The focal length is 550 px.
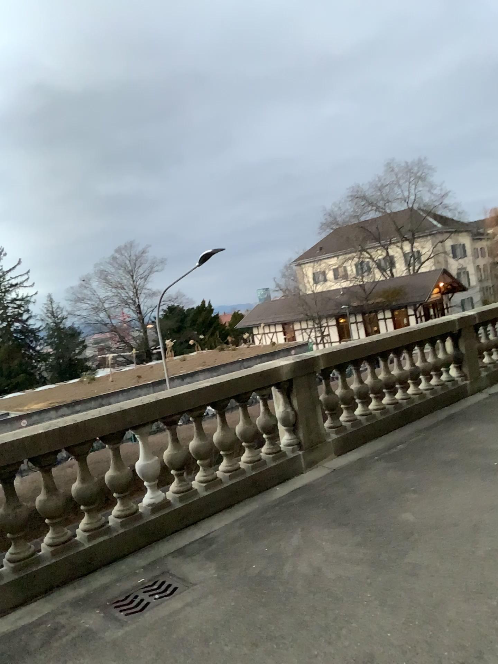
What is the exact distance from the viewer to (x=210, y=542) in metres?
4.02

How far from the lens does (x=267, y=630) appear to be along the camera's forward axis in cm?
273

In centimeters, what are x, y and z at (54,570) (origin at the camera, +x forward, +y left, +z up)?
(368, 129, -165)

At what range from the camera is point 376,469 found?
4887 mm

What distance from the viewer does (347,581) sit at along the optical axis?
10.00 ft

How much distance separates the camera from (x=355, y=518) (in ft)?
12.8

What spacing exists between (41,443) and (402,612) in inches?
97.0

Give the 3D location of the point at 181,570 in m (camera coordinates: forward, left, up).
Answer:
(3.64, 0.44, -1.63)

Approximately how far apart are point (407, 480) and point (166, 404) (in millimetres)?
2049

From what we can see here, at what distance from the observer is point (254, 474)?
16.2 ft

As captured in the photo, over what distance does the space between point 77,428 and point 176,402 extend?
83cm

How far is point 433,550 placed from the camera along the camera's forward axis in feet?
10.5

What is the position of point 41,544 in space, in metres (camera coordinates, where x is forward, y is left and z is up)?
(3.71, 1.40, -1.49)

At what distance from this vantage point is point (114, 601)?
3365 mm

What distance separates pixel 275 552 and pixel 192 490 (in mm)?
1125

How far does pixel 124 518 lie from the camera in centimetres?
410
